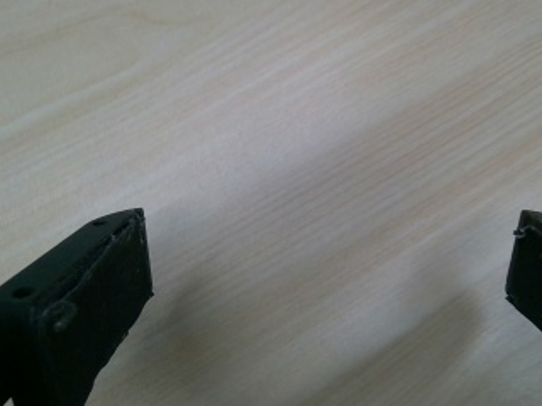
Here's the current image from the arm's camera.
Q1. From the viewpoint of this shot, is pixel (x=510, y=132) under 10 in away? (Y/N)
A1. Y.

Q2. the camera and pixel (x=100, y=310) more than 1.7 in apart? (Y/N)
A2. Y.

Q3. What's the camera depth reading for pixel (x=9, y=146)? Give it in inches.
A3. The depth is 5.0 in.

Q4. Checking: how far is pixel (x=200, y=120) from my camera right now? Give it in inches.
A4. It's roughly 5.0 in from the lens.

Q5. For the log: distance between pixel (x=510, y=132) and pixel (x=17, y=115)? Give it in inches.
A5. Straight line: 6.6 in.

Q6. Is pixel (x=495, y=85) less than 12 in away from where the picture was taken? (Y/N)
A6. Y.

